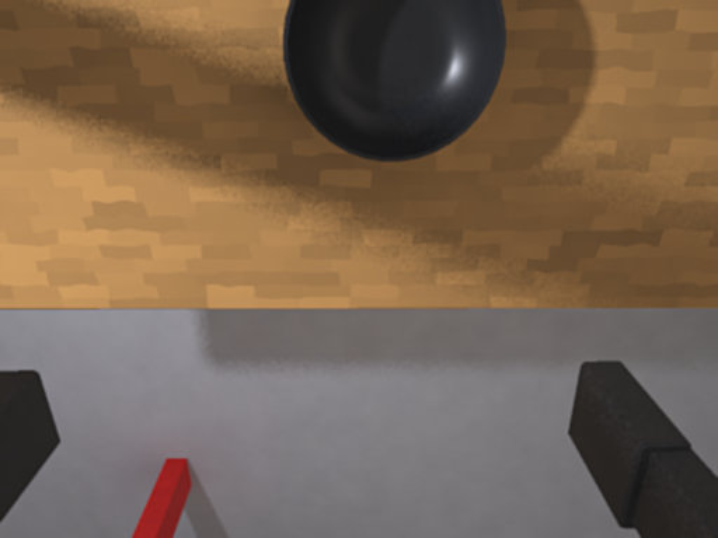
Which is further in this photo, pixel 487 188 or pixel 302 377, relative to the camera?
pixel 302 377

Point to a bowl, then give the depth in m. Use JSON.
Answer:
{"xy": [393, 70], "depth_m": 0.353}

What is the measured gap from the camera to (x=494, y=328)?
1386 mm

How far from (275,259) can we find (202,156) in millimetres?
97

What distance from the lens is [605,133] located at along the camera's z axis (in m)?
0.38

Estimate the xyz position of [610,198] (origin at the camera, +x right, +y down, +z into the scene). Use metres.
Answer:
(0.195, -0.055, 0.397)

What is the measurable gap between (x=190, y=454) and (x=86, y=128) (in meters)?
1.40

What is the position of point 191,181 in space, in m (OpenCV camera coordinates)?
(-0.127, -0.066, 0.388)

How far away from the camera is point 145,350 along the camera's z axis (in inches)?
55.27

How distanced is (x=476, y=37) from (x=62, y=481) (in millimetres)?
1809

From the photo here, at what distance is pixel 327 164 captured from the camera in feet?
1.26

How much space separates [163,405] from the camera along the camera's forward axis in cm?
148.2

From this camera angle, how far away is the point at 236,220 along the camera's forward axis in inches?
15.82

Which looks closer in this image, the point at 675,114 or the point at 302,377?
the point at 675,114

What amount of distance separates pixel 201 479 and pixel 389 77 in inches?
61.67

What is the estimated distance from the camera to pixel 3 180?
38.6 cm

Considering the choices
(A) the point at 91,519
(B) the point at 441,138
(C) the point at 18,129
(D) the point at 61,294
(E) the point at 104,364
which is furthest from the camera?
(A) the point at 91,519

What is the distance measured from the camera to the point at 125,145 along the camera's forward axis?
0.38 metres
